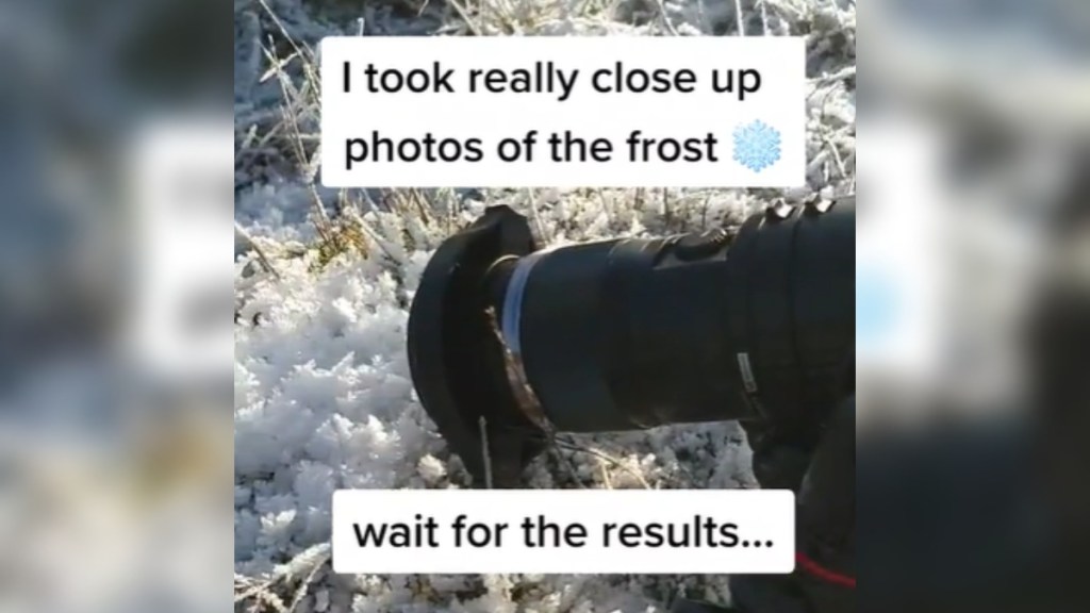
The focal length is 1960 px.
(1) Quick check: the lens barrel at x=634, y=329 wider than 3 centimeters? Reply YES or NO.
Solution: YES.
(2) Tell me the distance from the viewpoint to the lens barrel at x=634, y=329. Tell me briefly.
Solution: The lens barrel at x=634, y=329 sits about 80 centimeters away.
